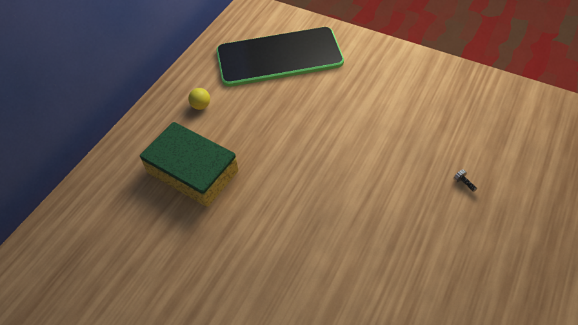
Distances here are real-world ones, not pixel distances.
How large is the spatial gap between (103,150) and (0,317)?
19.6 cm

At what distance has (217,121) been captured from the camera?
1.899ft

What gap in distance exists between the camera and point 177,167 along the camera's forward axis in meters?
0.503

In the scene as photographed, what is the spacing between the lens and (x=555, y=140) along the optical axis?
54.6cm

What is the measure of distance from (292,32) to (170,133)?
22.9cm

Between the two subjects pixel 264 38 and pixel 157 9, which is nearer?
pixel 157 9

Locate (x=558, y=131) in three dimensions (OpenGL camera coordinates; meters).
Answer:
(0.300, 0.034, -0.553)

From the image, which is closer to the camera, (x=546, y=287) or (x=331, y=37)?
(x=546, y=287)

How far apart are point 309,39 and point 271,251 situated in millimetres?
299

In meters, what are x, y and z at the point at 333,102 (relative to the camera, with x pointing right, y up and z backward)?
(0.052, 0.071, -0.590)

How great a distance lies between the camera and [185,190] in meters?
0.509

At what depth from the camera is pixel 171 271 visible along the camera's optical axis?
0.471 m

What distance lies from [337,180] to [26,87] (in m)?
0.320

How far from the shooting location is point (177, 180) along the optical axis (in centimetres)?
50.3

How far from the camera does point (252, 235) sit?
490 mm

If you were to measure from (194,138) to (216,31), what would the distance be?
21.3 cm

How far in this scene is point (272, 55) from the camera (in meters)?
0.629

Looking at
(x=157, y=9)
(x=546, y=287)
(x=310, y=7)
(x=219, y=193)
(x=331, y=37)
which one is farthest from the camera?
(x=310, y=7)

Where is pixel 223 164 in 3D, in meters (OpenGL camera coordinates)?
(-0.066, -0.002, -0.503)

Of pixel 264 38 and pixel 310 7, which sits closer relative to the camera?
pixel 264 38

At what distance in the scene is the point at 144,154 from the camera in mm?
514

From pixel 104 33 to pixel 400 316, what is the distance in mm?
419

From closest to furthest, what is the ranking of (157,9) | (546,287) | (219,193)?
(546,287), (219,193), (157,9)
